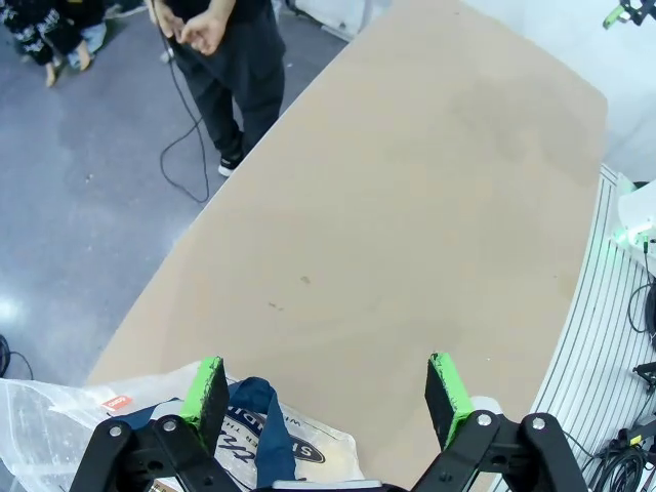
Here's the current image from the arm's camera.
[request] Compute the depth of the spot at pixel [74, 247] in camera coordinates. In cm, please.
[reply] 136.4 cm.
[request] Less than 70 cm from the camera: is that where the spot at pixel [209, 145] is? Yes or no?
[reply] No.
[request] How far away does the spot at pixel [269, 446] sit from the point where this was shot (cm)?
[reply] 31.1 cm.
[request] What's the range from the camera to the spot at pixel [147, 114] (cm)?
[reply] 159.3 cm.
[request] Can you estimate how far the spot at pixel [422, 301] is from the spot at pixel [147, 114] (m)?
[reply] 1.658 m.
